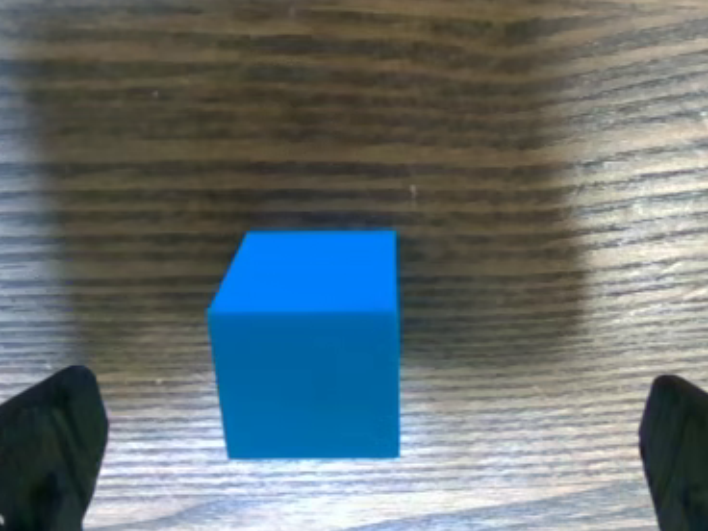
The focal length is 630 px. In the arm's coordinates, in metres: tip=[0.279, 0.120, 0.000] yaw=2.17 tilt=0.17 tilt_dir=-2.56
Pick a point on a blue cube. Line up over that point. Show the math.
Blue cube: at (310, 341)
Spot straight below the gripper: (372, 408)
Error right in the image ≈ -0.009 m
Error up in the image ≈ 0.017 m
Image right, in the arm's axes = (cos(yaw), sin(yaw)) = (cos(2.17), sin(2.17)) = (-0.564, 0.826)
Image up, in the arm's axes = (-sin(yaw), cos(yaw)) = (-0.826, -0.564)
Move = error right × image right + error up × image up = -0.009 × (-0.564, 0.826) + 0.017 × (-0.826, -0.564) = (-0.009, -0.017) m
New position = tip + move = (0.279, 0.120) + (-0.009, -0.017) = (0.270, 0.103) m
Distance to move = √((-0.009)² + (-0.017)²) = 0.019 m
Lined up already (within 0.02 m)? 0.019 < 0.02, so yes
